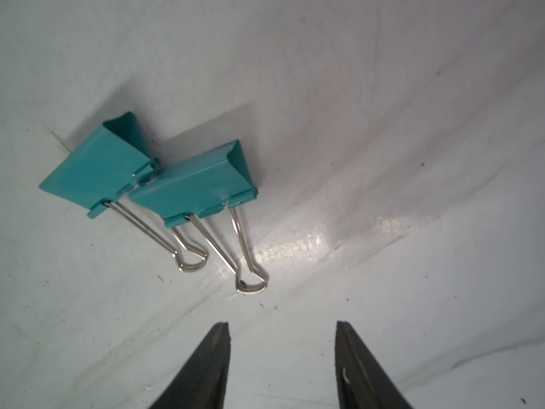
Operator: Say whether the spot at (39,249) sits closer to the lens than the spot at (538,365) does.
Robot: Nope.
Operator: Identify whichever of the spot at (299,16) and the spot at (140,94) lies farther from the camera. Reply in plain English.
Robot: Between the spot at (299,16) and the spot at (140,94), the object deeper in the scene is the spot at (140,94).
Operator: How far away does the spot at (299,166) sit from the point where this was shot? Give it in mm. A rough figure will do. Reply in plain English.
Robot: The distance from the camera to the spot at (299,166) is 102 mm.
